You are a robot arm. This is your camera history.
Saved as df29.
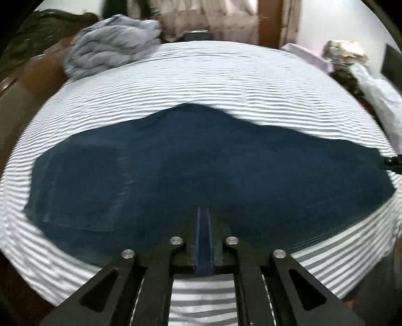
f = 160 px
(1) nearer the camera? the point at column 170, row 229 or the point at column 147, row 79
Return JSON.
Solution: {"result": "point at column 170, row 229"}
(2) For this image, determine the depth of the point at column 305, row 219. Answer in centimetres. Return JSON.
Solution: {"result_cm": 17.8}
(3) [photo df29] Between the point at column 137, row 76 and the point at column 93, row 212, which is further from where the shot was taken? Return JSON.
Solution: {"result": "point at column 137, row 76"}
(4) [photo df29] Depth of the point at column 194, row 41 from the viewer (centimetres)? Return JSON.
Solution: {"result_cm": 89.8}
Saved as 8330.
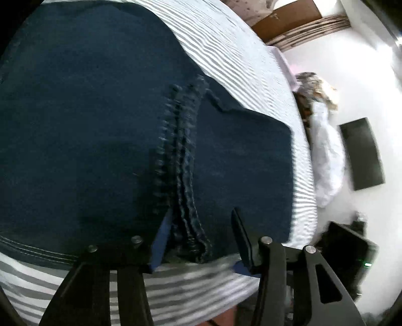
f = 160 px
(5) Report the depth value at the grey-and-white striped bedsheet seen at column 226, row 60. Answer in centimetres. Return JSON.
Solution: {"result_cm": 25.9}
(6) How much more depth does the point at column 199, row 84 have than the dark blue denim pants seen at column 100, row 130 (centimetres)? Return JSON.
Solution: {"result_cm": 7.6}
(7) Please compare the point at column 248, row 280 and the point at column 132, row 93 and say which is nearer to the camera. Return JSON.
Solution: {"result": "point at column 132, row 93"}
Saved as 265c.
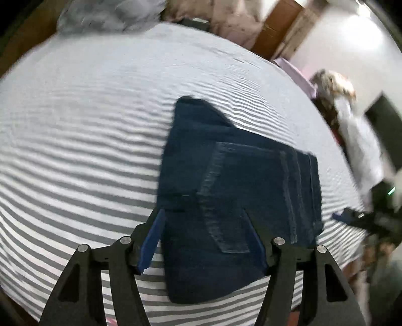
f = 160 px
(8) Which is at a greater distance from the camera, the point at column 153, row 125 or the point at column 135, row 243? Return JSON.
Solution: {"result": "point at column 153, row 125"}
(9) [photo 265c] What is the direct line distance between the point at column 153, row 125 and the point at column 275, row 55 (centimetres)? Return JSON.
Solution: {"result_cm": 373.3}
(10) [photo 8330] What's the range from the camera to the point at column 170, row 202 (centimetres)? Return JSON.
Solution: {"result_cm": 11.5}
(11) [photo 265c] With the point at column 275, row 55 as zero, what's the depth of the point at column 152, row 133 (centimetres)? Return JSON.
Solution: {"result_cm": -221.2}
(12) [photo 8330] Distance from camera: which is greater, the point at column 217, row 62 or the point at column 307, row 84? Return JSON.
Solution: {"result": "point at column 307, row 84"}
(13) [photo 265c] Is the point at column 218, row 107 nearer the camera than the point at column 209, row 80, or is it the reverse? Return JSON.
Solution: {"result": "point at column 218, row 107"}
